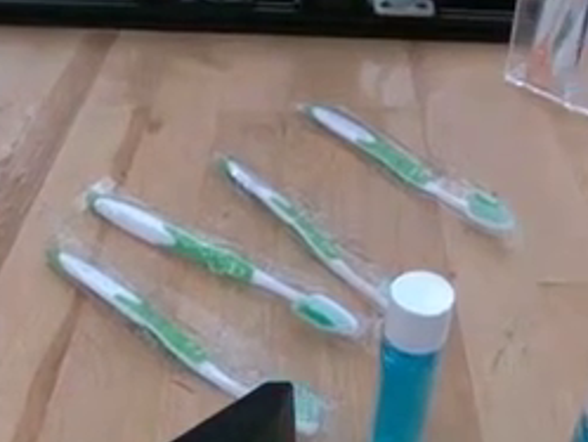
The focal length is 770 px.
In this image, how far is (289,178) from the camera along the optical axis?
475 millimetres

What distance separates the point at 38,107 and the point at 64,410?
273mm

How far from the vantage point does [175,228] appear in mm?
424

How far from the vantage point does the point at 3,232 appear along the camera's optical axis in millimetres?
433

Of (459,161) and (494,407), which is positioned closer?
(494,407)

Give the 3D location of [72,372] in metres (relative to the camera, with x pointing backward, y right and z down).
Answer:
(-0.350, -0.098, 0.068)

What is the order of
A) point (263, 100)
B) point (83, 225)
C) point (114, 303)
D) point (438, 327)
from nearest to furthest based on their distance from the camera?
point (438, 327)
point (114, 303)
point (83, 225)
point (263, 100)

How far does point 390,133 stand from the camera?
51.9cm

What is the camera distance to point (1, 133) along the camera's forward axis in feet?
1.699

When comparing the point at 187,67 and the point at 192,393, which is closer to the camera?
the point at 192,393

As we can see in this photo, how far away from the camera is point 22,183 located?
1.545ft

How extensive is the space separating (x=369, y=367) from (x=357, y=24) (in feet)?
1.215

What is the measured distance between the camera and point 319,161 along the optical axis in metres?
0.490

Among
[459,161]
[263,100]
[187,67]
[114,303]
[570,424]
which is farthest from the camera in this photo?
[187,67]

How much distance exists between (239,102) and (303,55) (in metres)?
0.091

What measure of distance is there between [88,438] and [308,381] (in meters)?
0.095

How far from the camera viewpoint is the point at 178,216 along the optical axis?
0.444 m

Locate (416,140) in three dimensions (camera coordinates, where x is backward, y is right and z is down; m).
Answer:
(-0.513, 0.084, -0.054)

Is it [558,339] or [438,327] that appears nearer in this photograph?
[438,327]

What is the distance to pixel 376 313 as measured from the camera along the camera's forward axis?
376mm

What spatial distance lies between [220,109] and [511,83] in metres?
0.223

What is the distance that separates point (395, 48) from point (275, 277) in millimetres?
305

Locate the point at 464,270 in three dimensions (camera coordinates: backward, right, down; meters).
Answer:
(-0.403, 0.092, 0.027)
